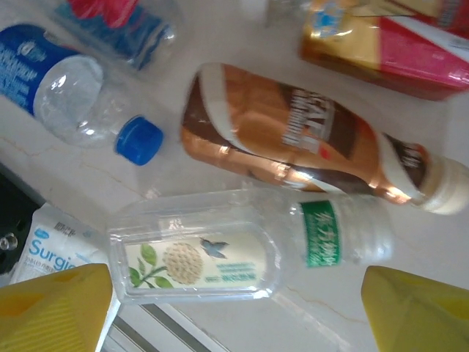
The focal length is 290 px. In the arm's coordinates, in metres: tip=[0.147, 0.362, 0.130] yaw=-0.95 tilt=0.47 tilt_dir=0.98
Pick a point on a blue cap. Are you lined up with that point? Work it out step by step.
Blue cap: pixel (139, 141)
Spot straight below the gripper: (256, 237)
Gap right in the picture ≈ -0.078 m
Gap up in the picture ≈ 0.053 m
Picture right, in the arm's axes = (cos(yaw), sin(yaw)) = (cos(-0.95), sin(-0.95)) = (0.582, -0.813)
Picture up, in the arm's axes = (-sin(yaw), cos(yaw)) = (0.813, 0.582)
Move = gap right * picture right + gap up * picture up = -0.078 * (0.582, -0.813) + 0.053 * (0.813, 0.582) = (-0.002, 0.094) m
Goal = tip + move = (0.147, 0.362) + (-0.002, 0.094) = (0.145, 0.456) m
Distance to move = sqrt((-0.002)^2 + 0.094^2) = 0.094 m
Lined up (within 0.02 m)? 0.094 >= 0.02, so no
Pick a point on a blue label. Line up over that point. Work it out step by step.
Blue label: pixel (30, 53)
Spot straight below the gripper: (256, 237)
Gap right in the picture ≈ -0.138 m
Gap up in the picture ≈ 0.105 m
Picture right, in the arm's axes = (cos(yaw), sin(yaw)) = (cos(-0.95), sin(-0.95)) = (0.582, -0.813)
Picture up, in the arm's axes = (-sin(yaw), cos(yaw)) = (0.813, 0.582)
Move = gap right * picture right + gap up * picture up = -0.138 * (0.582, -0.813) + 0.105 * (0.813, 0.582) = (0.005, 0.173) m
Goal = tip + move = (0.147, 0.362) + (0.005, 0.173) = (0.152, 0.535) m
Distance to move = sqrt(0.005^2 + 0.173^2) = 0.173 m
Lined up before the move (within 0.02 m)? 0.173 >= 0.02, so no
